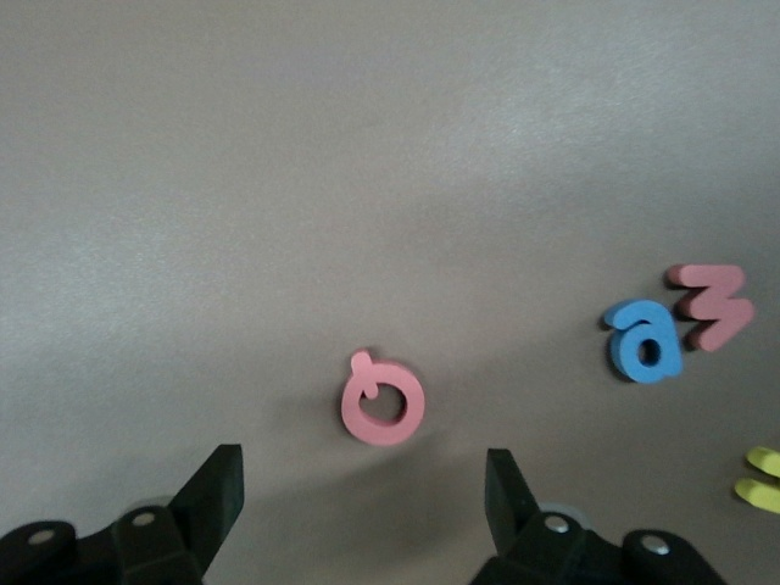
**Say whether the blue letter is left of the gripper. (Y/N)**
N

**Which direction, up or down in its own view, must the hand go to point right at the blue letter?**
up

